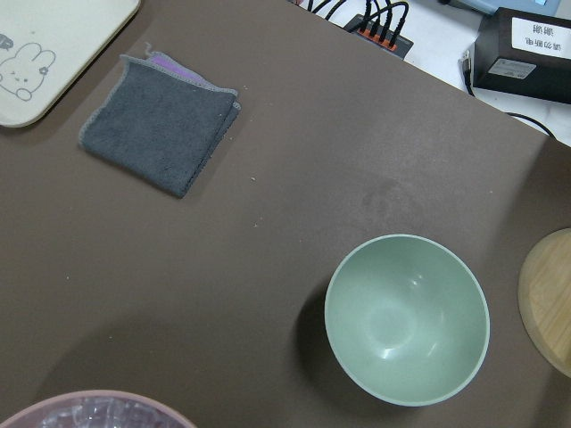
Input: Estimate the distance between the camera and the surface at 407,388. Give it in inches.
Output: 13.2
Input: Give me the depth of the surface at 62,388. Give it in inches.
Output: 14.0
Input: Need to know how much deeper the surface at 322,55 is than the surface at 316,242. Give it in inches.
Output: 2.6
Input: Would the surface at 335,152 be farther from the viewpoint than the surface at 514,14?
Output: no
